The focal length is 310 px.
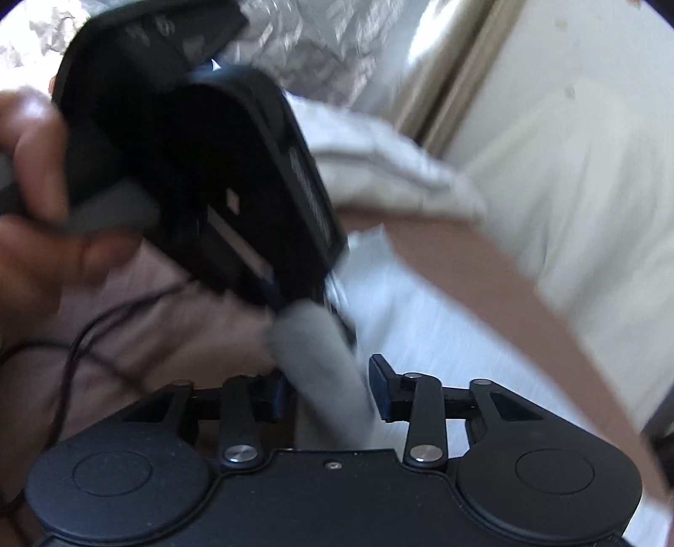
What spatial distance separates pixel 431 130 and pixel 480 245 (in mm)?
864

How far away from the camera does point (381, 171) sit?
0.33 meters

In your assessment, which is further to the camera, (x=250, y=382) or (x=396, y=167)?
(x=396, y=167)

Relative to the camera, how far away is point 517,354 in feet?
0.95

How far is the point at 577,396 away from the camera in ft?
0.91

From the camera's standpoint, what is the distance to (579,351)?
36.3 cm

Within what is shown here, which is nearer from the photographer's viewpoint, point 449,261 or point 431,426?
point 431,426

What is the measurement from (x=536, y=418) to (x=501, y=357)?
0.23m

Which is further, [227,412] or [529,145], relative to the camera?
[529,145]

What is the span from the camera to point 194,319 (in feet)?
0.62

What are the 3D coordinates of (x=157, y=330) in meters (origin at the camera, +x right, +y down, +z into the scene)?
(-0.109, 0.019, 0.174)

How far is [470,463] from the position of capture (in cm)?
5.3

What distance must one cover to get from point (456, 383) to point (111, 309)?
25.7 centimetres

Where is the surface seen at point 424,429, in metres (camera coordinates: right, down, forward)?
(0.022, 0.031, 0.067)

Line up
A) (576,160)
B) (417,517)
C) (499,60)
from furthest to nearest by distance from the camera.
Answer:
(499,60), (576,160), (417,517)

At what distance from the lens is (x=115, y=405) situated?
135mm

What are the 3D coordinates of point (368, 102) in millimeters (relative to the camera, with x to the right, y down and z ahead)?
(147, -782, 1064)

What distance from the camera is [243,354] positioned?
0.18m

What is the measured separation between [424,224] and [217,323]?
34.1 centimetres

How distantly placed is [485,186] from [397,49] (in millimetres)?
664

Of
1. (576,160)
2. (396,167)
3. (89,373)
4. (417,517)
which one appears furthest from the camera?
(576,160)

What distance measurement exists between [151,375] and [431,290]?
10.35 inches

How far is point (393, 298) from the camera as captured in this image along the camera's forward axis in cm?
27.9
